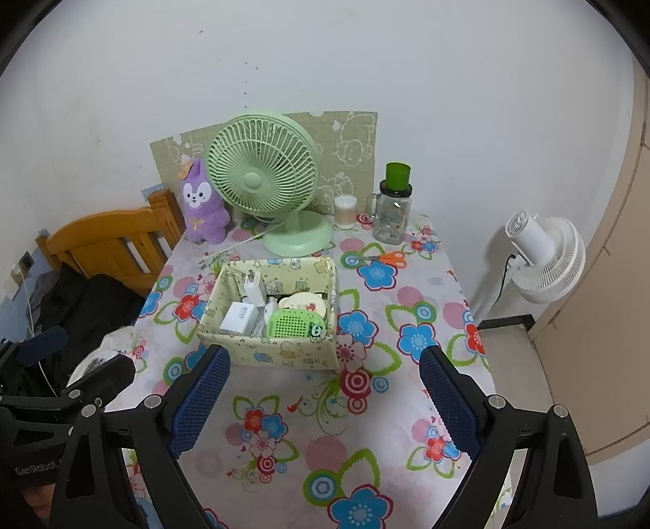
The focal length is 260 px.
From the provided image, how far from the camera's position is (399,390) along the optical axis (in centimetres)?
34.3

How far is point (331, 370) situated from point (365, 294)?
0.550 ft

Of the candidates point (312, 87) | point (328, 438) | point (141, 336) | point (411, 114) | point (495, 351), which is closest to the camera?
point (328, 438)

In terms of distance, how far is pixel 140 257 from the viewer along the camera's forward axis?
783 mm

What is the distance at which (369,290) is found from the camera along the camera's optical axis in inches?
19.39

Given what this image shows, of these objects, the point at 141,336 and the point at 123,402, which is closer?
the point at 123,402

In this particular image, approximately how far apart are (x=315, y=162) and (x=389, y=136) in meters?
0.274

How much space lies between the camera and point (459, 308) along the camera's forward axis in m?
0.446

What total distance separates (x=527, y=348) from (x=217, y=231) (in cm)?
159.3

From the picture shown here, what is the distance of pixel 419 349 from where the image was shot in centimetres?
39.3

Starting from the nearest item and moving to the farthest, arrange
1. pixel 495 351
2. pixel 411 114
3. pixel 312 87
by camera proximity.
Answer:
1. pixel 312 87
2. pixel 411 114
3. pixel 495 351

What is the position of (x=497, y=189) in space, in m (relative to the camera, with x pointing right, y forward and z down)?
(0.527, 0.626, -0.237)

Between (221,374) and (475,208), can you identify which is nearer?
(221,374)

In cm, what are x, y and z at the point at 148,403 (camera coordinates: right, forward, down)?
(-6.3, 6.4, 4.8)

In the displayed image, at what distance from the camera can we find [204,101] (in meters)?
0.470

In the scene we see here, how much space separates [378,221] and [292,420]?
44.2 cm

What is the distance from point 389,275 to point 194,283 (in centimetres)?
43.4

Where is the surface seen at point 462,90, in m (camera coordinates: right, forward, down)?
(0.334, 0.446, -0.431)

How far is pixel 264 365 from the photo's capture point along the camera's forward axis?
1.200 ft

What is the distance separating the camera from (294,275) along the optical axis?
1.427 feet

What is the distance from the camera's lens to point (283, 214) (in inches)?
19.51

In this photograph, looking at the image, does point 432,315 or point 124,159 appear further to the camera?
point 124,159

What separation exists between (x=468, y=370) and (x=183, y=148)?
2.642 ft
